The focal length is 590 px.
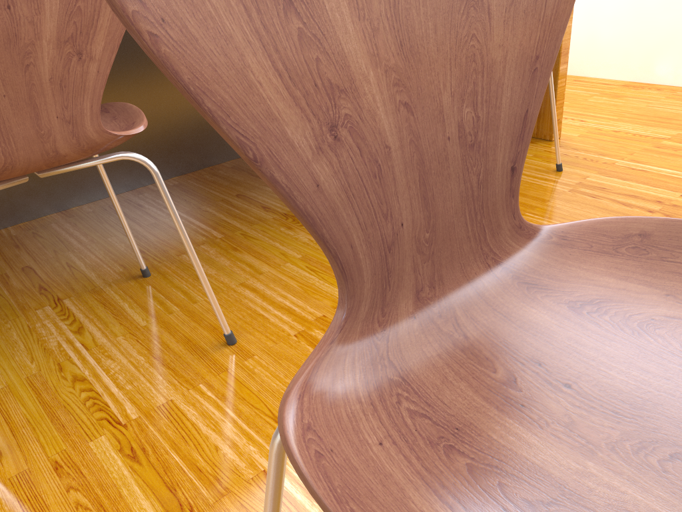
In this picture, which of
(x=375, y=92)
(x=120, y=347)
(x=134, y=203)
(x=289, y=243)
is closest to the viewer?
(x=375, y=92)

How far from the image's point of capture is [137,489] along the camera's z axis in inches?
30.6

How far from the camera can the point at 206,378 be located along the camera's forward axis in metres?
0.97

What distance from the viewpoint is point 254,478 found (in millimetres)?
779

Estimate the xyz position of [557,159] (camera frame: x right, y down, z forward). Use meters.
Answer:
(0.62, -0.27, 1.68)

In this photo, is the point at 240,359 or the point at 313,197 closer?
the point at 313,197

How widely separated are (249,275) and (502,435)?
1.00m

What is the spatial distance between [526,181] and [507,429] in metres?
1.42

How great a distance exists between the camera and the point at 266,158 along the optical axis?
0.31 meters

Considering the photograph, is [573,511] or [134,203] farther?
[134,203]

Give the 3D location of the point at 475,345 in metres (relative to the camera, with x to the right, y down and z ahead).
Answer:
(0.09, 0.06, 0.39)

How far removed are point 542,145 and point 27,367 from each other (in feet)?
5.20

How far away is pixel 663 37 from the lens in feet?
8.04

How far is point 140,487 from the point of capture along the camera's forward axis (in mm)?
779

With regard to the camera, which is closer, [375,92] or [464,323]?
[375,92]

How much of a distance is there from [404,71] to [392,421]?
21 cm

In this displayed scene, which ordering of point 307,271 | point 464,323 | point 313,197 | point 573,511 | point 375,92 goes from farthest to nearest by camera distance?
point 307,271 > point 464,323 > point 375,92 > point 313,197 > point 573,511

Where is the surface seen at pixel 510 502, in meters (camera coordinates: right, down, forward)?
(0.08, 0.12, 0.28)

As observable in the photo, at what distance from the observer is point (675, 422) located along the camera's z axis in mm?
323

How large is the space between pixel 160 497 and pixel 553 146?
1603 millimetres

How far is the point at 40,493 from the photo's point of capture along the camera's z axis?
2.57ft

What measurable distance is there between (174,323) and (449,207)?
834 mm

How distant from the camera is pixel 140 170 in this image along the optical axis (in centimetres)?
181
